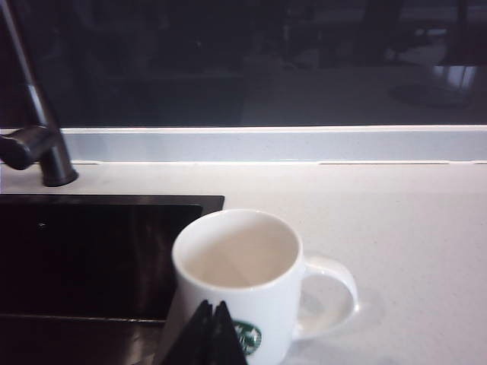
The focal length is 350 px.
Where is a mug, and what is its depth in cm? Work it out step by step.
Pixel: (240, 258)
Endpoints: (181, 231), (319, 333)
Size in pixels = sqrt((319 - 181)^2 + (333 - 231)^2) = 172 px
True size ≈ 12.7 cm
Distance from the camera = focal length * true size / size in pixels = 350 * 12.7 / 172 = 25.8 cm
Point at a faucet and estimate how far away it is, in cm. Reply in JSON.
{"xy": [39, 142], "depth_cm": 45.1}
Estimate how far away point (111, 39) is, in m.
0.496
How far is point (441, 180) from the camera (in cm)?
48.0
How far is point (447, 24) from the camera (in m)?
0.463
